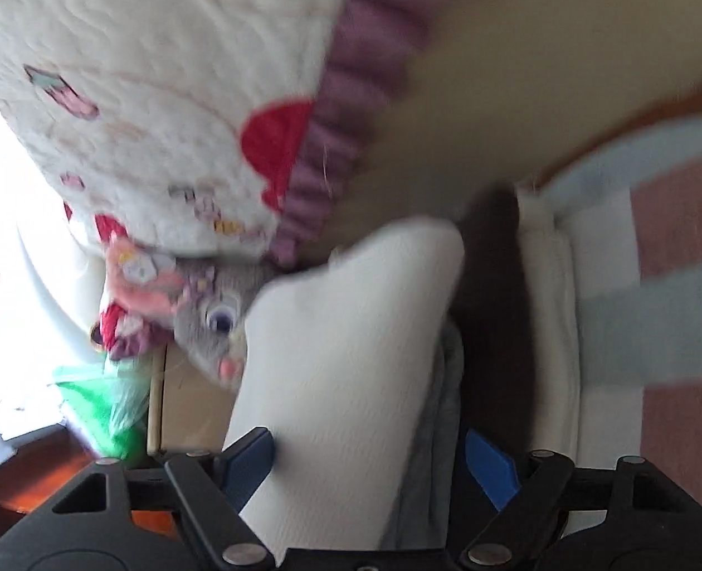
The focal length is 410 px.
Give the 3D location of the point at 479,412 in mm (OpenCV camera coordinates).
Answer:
(65, 62, 195)

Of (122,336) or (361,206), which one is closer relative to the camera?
(361,206)

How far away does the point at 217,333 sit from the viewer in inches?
22.19

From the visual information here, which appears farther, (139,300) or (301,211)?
(139,300)

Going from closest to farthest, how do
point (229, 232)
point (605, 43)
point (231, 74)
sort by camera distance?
point (605, 43)
point (231, 74)
point (229, 232)

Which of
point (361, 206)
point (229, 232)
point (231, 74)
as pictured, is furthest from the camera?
point (229, 232)

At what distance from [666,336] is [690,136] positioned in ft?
0.400

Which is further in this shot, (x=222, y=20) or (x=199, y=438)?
(x=199, y=438)

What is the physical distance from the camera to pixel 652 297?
199mm

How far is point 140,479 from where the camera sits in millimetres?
76

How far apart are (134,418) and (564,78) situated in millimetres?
778

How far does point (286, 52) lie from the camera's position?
0.708 ft

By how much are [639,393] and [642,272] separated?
0.073 metres

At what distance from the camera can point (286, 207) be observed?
0.420 meters

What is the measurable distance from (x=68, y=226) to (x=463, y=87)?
100.4cm

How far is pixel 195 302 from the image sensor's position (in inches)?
23.06

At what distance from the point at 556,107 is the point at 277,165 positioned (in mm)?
225

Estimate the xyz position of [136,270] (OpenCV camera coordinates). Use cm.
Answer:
(-32.2, -3.1, 56.9)

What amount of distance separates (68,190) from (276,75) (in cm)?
44.9

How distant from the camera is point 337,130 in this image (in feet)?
0.955

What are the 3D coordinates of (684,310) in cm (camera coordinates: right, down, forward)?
(18.3, 0.6, 17.5)

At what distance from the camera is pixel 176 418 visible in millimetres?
674

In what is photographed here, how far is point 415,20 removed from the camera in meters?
0.186
